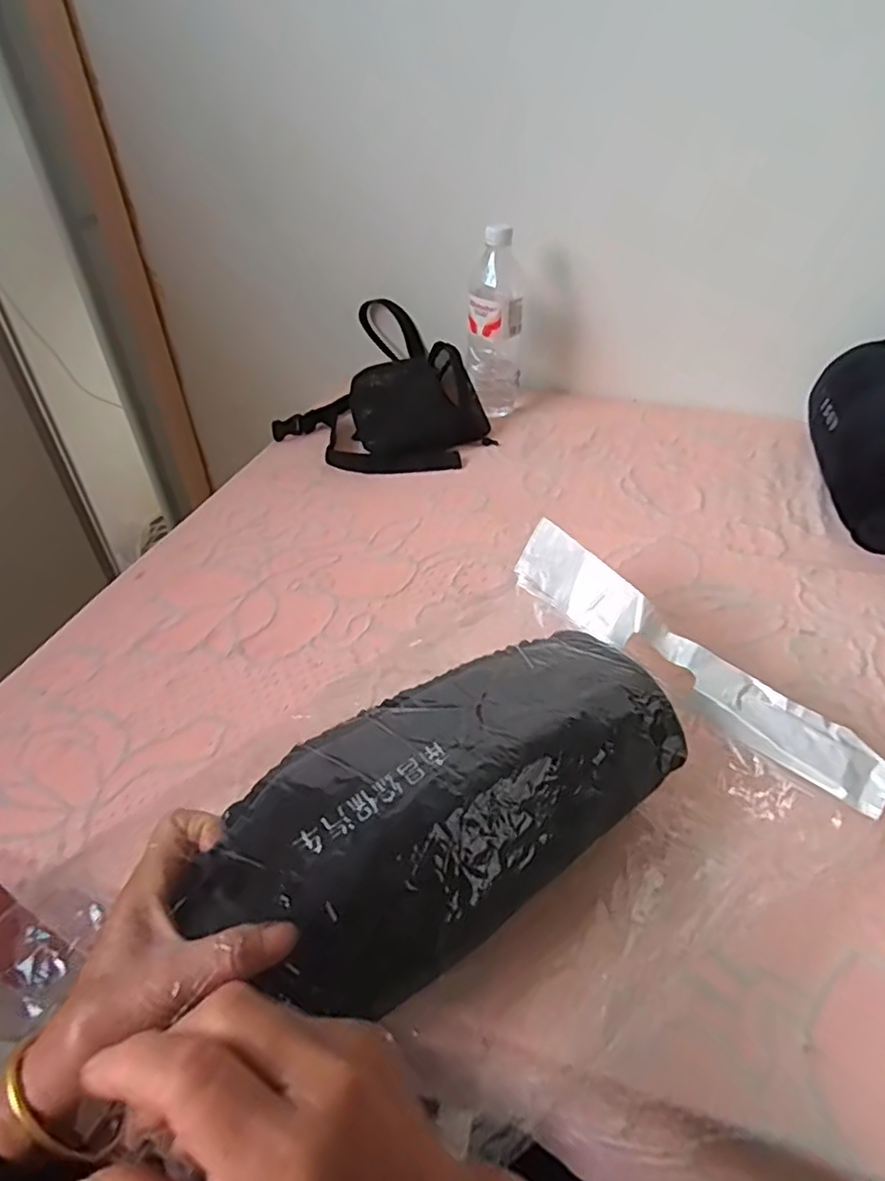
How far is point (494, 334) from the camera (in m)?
0.81
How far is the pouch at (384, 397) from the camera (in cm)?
87.3
